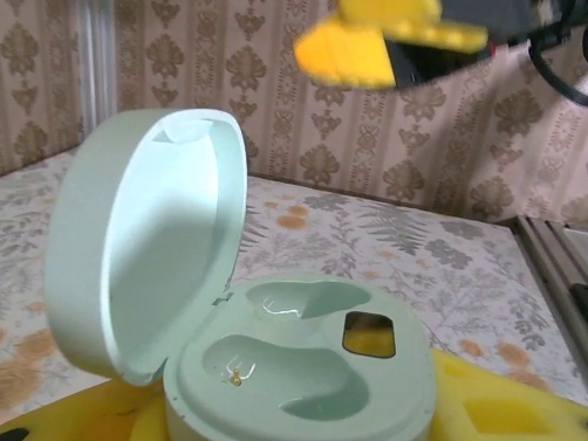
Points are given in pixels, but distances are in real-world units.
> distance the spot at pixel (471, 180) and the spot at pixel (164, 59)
21.2 inches
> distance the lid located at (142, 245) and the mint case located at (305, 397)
1.4 inches
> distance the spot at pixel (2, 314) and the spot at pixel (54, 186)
10.9 inches
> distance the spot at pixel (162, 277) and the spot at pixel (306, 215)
21.5 inches
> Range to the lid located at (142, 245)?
3.0 inches
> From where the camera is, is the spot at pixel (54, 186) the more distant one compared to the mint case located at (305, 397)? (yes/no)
Yes
